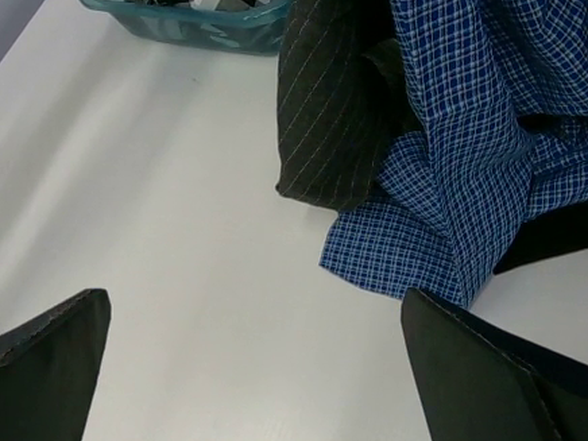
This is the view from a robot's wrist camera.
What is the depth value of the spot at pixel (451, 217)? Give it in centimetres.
That's 34.6 centimetres.
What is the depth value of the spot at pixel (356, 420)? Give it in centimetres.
That's 39.8 centimetres.
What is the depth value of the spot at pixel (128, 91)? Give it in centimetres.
That's 67.4 centimetres.
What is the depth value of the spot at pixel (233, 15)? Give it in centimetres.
That's 54.3 centimetres.
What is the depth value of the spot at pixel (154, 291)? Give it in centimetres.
That's 51.2 centimetres.
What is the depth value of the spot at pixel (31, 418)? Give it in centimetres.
That's 9.6 centimetres.
